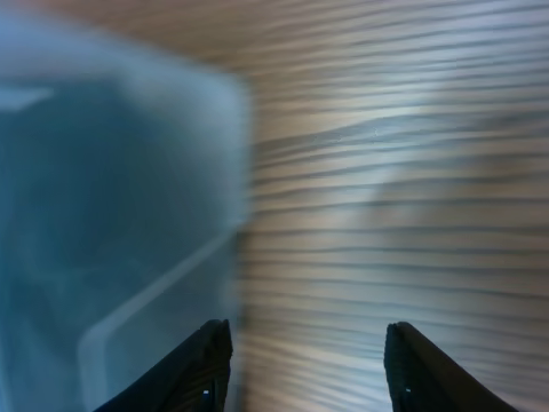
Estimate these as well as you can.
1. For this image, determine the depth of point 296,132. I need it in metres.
roughly 0.18m
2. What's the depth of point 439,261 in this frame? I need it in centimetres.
roughly 16cm
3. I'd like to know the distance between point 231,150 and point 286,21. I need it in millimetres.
roughly 67mm
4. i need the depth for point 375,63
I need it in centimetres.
roughly 15cm
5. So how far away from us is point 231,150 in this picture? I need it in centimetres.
roughly 19cm
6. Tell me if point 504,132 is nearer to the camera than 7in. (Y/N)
Y
